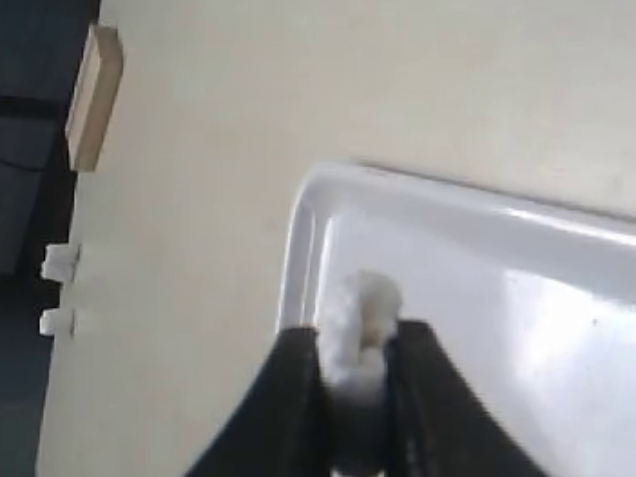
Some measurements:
1. Check if the spot at pixel (401,173) is closer to camera than the small wooden block @ (93,93). Return a boolean.
true
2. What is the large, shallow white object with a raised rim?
A white tray
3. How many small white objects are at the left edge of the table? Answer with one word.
Two
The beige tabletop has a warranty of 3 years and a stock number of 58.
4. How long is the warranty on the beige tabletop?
3 years
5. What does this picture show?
A dark gripper holds a blurry white object over a white tray on a beige table, with a wooden block and small white objects along the table's left edge.
6. need distance the spot at pixel (513,474) to the small wooden block @ (93,93)
(in centimetres) Answer in a sentence.
As the crow flies, the spot at pixel (513,474) to the small wooden block @ (93,93) is 67.4 centimeters.
